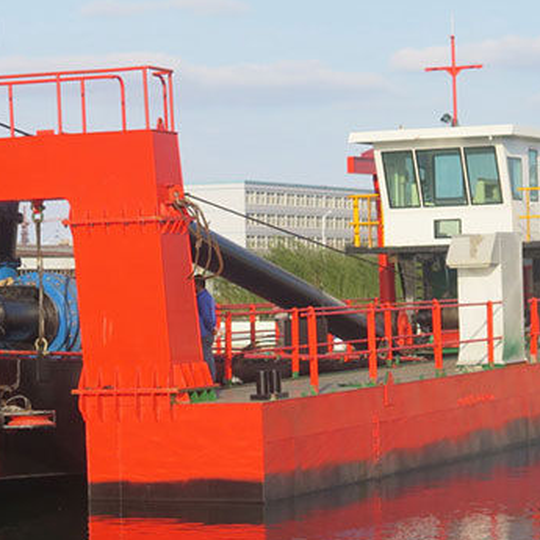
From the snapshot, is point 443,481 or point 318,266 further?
point 318,266

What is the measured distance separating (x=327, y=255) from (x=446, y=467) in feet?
124

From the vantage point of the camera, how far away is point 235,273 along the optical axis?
27388 mm

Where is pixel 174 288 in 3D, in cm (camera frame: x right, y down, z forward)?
(-112, 22, 2034)

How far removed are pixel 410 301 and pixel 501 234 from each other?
5.41 meters

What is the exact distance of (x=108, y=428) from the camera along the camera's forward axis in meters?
20.6

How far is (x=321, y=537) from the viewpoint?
18874 mm

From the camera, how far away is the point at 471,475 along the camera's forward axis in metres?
24.5

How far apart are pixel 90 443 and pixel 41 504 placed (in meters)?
2.10

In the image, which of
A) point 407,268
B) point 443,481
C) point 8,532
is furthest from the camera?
point 407,268

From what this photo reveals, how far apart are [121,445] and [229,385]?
3725 millimetres

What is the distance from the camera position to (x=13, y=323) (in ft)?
75.5

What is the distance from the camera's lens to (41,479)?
962 inches

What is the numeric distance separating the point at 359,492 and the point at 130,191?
513 centimetres

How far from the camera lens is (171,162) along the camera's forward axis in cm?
2050

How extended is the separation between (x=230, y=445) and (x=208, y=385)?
0.87 meters

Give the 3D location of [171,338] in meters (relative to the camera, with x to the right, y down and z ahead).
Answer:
(-1.16, 0.81, 20.38)

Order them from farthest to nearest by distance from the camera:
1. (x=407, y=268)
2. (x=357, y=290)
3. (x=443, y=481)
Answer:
(x=357, y=290)
(x=407, y=268)
(x=443, y=481)

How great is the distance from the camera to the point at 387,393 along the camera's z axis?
930 inches

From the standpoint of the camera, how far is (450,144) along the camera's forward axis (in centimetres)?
3221

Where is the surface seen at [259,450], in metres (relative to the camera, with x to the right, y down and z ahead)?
(-0.13, 2.11, 20.22)

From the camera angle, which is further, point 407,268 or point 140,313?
point 407,268

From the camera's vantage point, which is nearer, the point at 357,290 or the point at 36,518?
the point at 36,518
